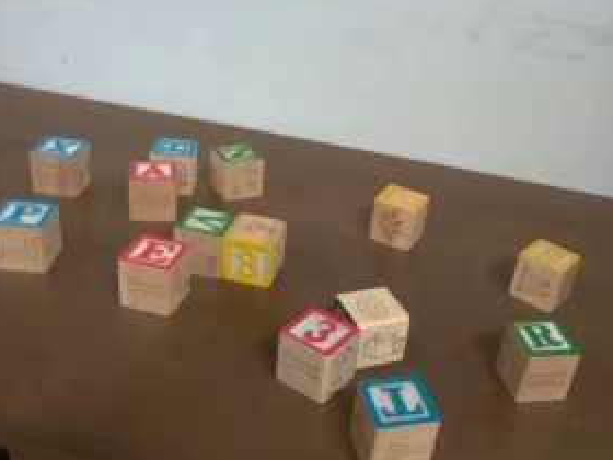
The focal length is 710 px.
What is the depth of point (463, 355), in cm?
40.1
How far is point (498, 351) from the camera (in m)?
0.407
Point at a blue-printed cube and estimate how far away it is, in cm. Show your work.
Location: (20, 228)
Endpoints: (24, 200), (24, 270)
Size in the image = 270 - 200 = 70 px
True size ~ 4.0 cm
Depth = focal length * true size / size in the image = 710 * 4.0 / 70 = 40.6 cm
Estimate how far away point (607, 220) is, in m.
0.581
